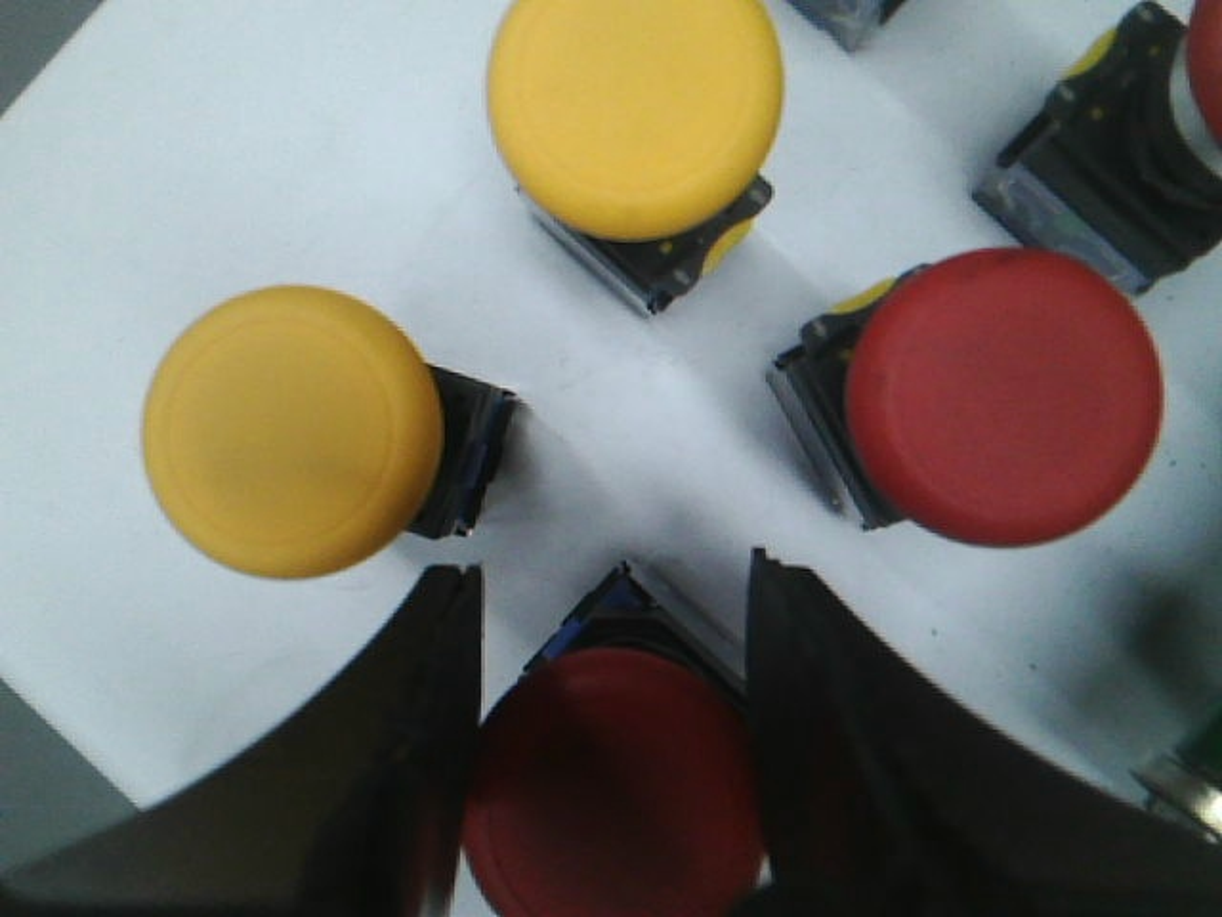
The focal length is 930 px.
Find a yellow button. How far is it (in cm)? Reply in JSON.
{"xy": [294, 405], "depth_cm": 12.1}
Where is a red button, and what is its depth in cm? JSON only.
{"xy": [1003, 396], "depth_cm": 11.6}
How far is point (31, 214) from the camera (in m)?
0.20
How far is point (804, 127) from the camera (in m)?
0.19
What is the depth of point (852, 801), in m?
0.08
